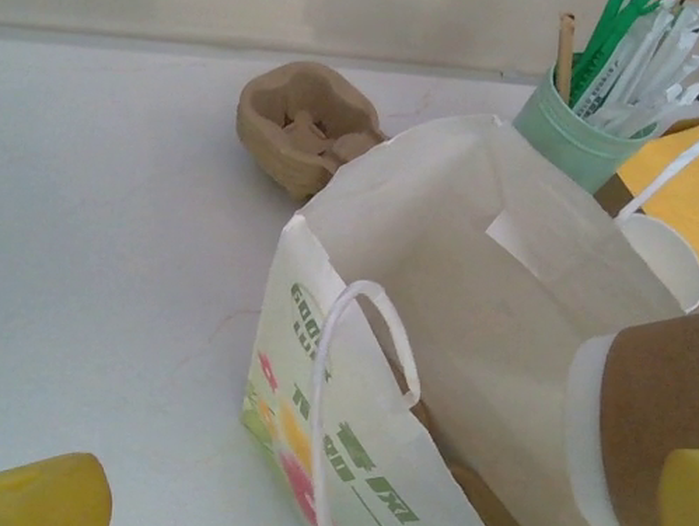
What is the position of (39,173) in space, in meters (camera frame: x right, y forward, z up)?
(-0.256, 0.465, 0.074)

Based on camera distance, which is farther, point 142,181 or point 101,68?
point 101,68

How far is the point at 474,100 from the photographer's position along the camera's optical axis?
2.152 ft

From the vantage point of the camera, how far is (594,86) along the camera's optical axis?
0.476 metres

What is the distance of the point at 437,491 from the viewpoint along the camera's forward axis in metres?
0.170

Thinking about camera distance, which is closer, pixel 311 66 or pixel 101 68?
pixel 311 66

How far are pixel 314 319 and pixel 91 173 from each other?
1.191ft

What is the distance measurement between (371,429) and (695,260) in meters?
0.355

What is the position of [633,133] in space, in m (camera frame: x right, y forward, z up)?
(0.237, 0.449, 0.107)

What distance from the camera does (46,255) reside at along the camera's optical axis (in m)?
0.430

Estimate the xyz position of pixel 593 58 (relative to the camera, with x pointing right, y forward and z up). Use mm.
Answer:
(212, 472, 178)

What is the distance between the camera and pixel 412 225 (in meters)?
0.288

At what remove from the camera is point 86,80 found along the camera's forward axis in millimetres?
525

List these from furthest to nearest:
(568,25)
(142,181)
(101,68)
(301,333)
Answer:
1. (101,68)
2. (142,181)
3. (568,25)
4. (301,333)

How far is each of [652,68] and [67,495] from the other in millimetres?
507

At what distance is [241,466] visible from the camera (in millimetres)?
386

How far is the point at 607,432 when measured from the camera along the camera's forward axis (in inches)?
5.85

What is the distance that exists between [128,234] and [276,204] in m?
0.129

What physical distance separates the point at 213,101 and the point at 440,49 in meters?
0.296

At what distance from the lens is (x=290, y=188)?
0.474 metres

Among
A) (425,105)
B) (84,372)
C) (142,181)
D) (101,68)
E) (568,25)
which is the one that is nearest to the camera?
(84,372)

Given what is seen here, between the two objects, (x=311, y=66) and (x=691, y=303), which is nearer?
(x=691, y=303)

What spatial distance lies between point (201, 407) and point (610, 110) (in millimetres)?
406
